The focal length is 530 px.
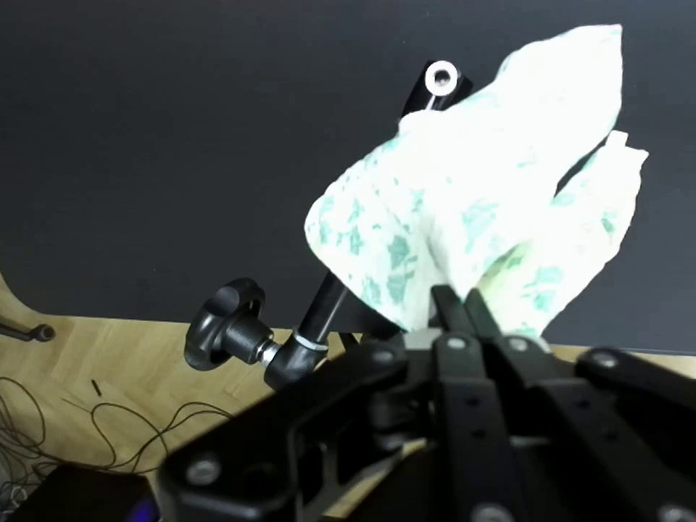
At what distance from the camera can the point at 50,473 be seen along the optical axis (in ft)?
8.150

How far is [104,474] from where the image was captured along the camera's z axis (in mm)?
2317

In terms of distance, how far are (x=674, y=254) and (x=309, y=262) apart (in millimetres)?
357

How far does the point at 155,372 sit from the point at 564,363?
200.7cm

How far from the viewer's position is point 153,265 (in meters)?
0.662

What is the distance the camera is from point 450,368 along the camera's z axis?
11.5 centimetres

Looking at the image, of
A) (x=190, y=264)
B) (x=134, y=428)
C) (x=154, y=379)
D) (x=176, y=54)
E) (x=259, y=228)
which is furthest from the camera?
(x=134, y=428)

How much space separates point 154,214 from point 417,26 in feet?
1.191

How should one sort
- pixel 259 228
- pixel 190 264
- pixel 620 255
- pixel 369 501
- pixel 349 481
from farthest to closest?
1. pixel 190 264
2. pixel 259 228
3. pixel 620 255
4. pixel 349 481
5. pixel 369 501

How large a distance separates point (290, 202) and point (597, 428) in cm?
49.3

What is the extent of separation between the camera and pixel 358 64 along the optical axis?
1.562 ft

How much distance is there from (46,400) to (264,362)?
7.417 ft

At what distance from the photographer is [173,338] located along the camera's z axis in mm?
1835

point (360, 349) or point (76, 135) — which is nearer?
point (360, 349)

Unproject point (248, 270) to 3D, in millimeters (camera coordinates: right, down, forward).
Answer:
(-116, 10, 621)

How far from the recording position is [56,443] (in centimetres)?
235.2

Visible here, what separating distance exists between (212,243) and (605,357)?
21.47 inches

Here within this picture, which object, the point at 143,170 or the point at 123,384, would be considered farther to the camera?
the point at 123,384

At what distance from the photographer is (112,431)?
2199 millimetres

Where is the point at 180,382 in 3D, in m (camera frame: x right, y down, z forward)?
(-0.601, 0.437, 1.929)

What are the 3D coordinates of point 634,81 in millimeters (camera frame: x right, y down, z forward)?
(228, -143, 420)

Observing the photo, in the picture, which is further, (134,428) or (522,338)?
(134,428)

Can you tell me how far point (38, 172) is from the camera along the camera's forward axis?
0.644 metres
